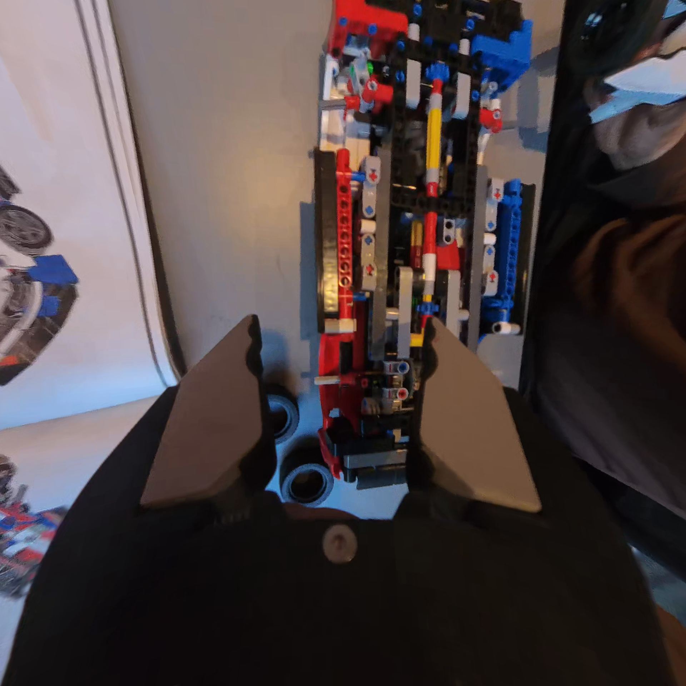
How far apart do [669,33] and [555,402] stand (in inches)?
14.18

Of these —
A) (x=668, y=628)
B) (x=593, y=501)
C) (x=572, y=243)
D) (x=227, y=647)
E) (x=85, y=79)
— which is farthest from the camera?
(x=668, y=628)

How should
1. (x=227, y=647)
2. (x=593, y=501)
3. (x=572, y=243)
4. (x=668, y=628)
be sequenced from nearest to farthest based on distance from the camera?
(x=227, y=647), (x=593, y=501), (x=572, y=243), (x=668, y=628)

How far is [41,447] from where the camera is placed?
172mm

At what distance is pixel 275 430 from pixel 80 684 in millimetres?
194

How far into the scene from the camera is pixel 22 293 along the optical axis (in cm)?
15.6

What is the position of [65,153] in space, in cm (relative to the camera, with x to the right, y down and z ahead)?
(-15.4, -10.5, 15.9)

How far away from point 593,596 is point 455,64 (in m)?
0.23

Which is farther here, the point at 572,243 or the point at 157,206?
the point at 572,243

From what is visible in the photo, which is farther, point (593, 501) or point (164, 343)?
point (164, 343)

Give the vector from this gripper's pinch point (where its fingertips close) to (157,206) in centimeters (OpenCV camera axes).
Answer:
(-11.9, -7.2, 3.2)

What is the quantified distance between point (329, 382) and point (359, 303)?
4.9 cm

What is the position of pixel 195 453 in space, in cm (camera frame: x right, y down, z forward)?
(-3.5, 2.6, 6.9)

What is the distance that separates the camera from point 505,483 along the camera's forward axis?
0.206 feet

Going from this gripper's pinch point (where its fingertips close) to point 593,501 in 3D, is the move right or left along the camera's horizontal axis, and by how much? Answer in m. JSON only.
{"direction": "right", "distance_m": 0.052}

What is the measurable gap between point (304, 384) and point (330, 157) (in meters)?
0.16

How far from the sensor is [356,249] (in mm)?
162

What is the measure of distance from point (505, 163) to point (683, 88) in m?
0.10

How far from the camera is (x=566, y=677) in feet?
0.12

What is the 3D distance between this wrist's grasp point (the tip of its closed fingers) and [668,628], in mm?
970

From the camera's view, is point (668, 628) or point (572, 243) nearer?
point (572, 243)

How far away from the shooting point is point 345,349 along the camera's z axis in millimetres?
171

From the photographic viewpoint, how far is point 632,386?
0.30 metres

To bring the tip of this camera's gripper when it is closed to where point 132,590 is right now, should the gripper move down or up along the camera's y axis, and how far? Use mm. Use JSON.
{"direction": "down", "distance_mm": 53}

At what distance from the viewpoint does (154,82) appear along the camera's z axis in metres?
0.17

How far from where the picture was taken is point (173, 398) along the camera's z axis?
84 millimetres

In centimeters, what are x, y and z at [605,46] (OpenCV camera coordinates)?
(16.0, -18.0, 17.5)
